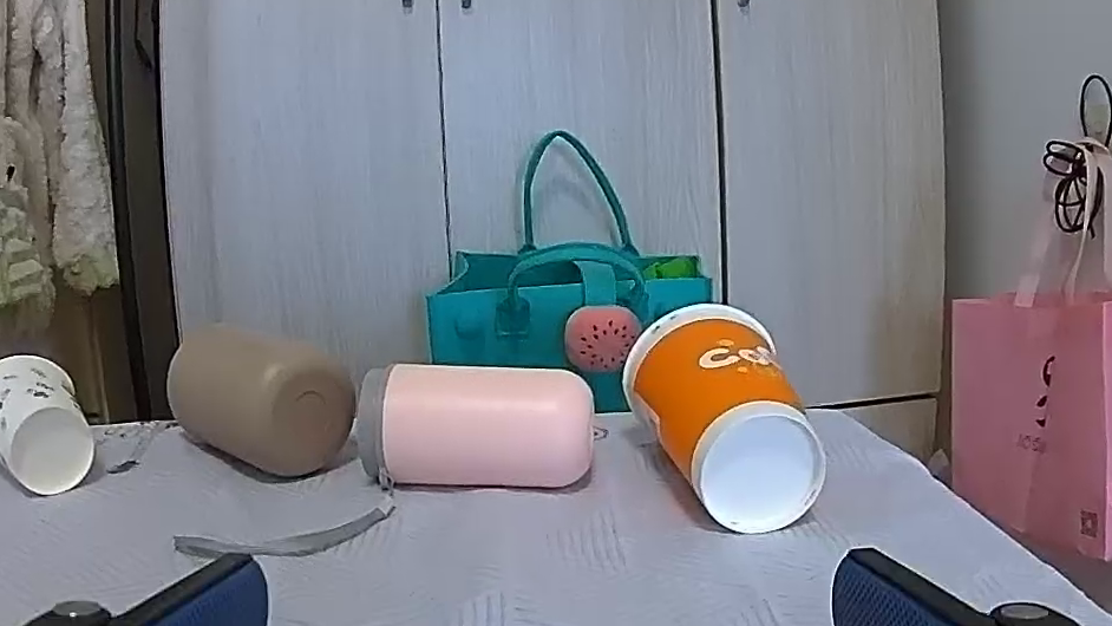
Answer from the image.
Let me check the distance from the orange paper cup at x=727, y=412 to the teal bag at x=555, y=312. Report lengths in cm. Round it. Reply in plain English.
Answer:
The distance from the orange paper cup at x=727, y=412 to the teal bag at x=555, y=312 is 53 cm.
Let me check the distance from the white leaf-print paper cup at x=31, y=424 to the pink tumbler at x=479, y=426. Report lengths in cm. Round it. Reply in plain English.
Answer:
The distance from the white leaf-print paper cup at x=31, y=424 to the pink tumbler at x=479, y=426 is 25 cm.
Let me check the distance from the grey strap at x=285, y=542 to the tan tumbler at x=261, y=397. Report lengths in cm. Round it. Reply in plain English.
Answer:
The distance from the grey strap at x=285, y=542 to the tan tumbler at x=261, y=397 is 10 cm.
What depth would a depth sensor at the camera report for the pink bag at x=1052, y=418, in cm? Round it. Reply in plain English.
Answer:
The camera is separated from the pink bag at x=1052, y=418 by 83 cm.
